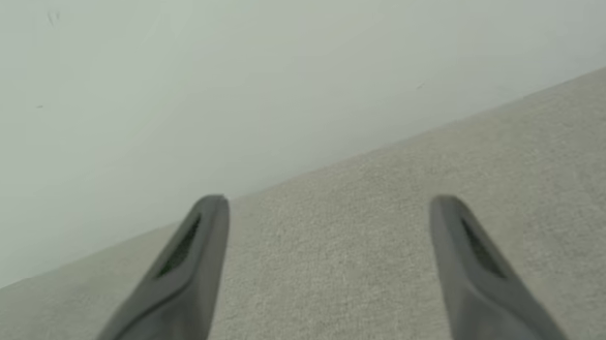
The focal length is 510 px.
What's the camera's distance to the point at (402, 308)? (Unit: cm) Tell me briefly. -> From where the picture was taken, the point at (402, 308) is about 27.9 centimeters away.
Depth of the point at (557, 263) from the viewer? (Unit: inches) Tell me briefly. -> The point at (557, 263) sits 10.2 inches from the camera.
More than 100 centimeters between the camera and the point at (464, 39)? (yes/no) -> no
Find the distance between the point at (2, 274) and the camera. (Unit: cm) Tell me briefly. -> From the viewpoint of this photo, the point at (2, 274) is 88.3 centimeters away.
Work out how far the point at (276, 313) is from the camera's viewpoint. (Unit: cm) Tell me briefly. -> From the lens, the point at (276, 313) is about 32.6 centimeters away.
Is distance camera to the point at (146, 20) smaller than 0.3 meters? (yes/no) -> no
